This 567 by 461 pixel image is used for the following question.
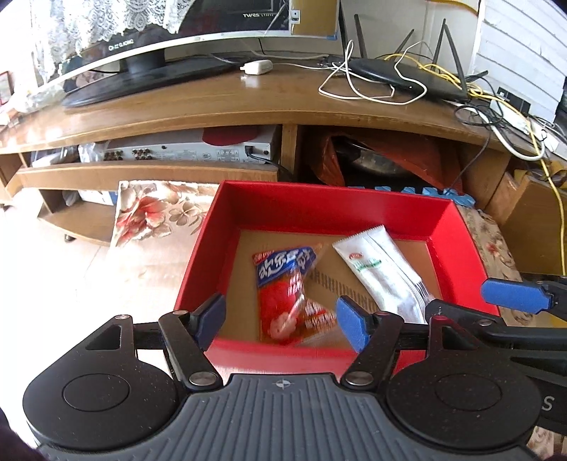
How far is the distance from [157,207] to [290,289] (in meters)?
0.246

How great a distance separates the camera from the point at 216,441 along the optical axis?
4.0 centimetres

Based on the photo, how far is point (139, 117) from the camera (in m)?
0.300

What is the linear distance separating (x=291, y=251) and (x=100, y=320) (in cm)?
22.7

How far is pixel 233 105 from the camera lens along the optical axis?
0.303 m

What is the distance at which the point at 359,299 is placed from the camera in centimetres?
26.5

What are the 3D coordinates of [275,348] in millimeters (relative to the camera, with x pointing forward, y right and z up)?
(167, -5, -73)

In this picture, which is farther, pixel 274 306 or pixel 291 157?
pixel 291 157

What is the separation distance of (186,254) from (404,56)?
1.858 ft

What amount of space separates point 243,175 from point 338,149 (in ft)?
0.539

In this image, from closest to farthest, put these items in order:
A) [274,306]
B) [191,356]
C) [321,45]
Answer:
[191,356]
[274,306]
[321,45]

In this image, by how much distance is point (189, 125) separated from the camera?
0.293 m

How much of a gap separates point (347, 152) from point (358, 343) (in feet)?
1.189

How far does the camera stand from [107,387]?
0.158 feet

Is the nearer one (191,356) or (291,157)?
(191,356)

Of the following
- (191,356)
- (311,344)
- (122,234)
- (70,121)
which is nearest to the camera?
(191,356)

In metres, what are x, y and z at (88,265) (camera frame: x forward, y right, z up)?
(0.596, -0.548, -0.072)

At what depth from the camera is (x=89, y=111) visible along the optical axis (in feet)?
1.232

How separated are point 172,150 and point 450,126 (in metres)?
0.421

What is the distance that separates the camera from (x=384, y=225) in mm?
312

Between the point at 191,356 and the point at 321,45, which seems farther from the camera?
the point at 321,45

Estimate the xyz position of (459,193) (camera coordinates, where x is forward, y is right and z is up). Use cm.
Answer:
(40.4, 32.3, 8.4)

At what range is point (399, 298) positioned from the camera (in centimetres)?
23.8
